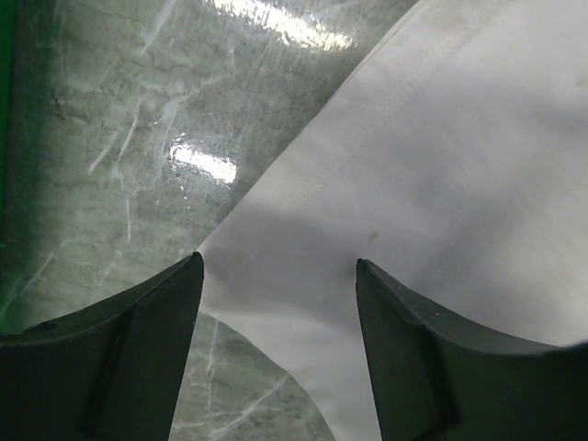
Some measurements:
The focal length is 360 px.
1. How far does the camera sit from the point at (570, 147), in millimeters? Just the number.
129
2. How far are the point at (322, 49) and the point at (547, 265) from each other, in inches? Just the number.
4.9
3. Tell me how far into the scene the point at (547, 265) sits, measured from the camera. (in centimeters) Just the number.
14.5
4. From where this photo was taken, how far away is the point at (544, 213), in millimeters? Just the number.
138
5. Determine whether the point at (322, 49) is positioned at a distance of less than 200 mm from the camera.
Yep.
